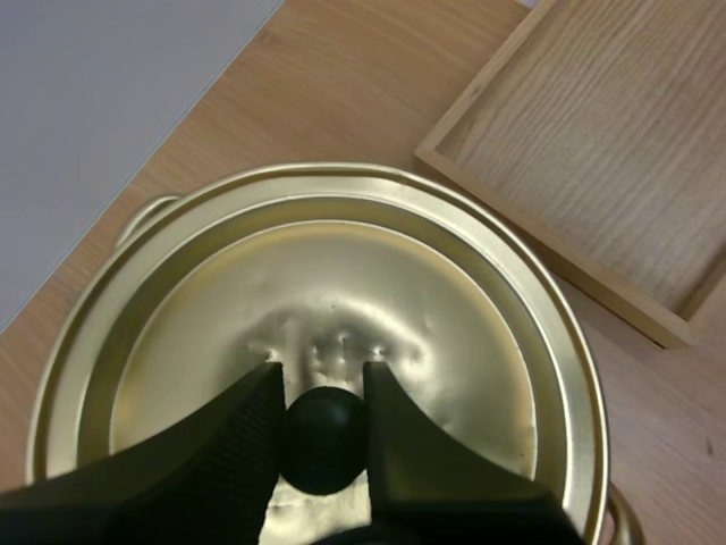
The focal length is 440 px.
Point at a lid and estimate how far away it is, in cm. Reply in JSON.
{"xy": [339, 284], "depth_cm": 15.4}
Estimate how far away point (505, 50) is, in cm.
23.4
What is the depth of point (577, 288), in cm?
22.8
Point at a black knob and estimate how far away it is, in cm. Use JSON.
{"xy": [323, 437], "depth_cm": 11.5}
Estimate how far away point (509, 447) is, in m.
0.151
